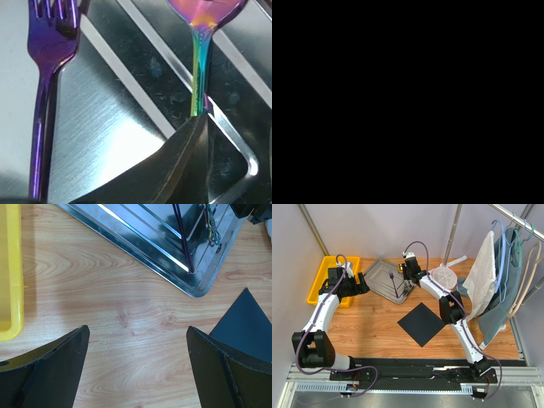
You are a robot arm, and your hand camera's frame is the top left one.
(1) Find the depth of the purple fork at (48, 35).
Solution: 205 mm
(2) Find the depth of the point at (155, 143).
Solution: 189 mm
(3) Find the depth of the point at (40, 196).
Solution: 202 mm
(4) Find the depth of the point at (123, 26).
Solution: 196 mm
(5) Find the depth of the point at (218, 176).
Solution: 179 mm
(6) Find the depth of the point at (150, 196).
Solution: 85 mm
